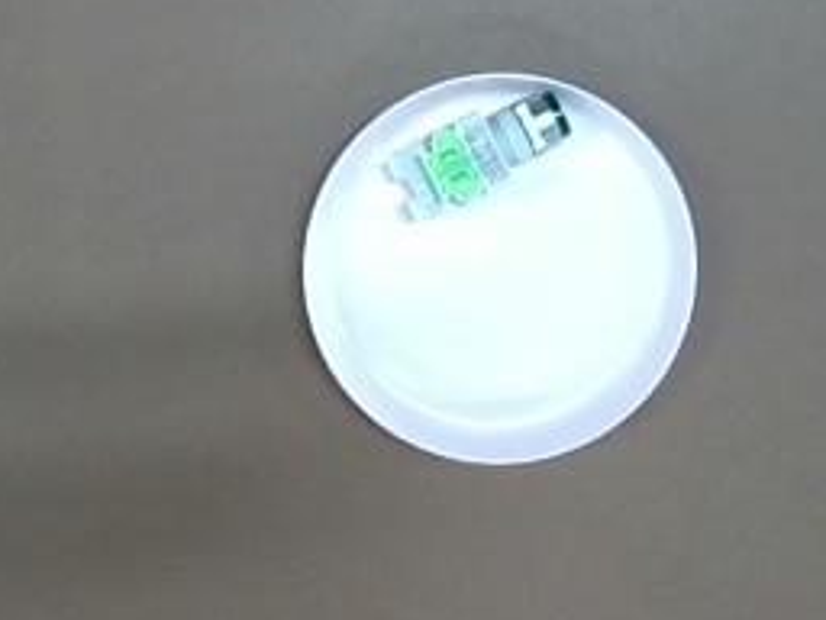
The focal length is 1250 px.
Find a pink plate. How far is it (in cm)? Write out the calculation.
Position in the image: (501, 263)
Endpoints: (301, 269), (698, 269)
Size in the image = 698 - 301 = 397 px
Physical size: about 18.7 cm
Depth = focal length * physical size / size in the image = 1250 * 18.7 / 397 = 58.9 cm
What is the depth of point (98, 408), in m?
0.608
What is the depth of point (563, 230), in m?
0.598
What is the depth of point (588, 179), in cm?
59.4
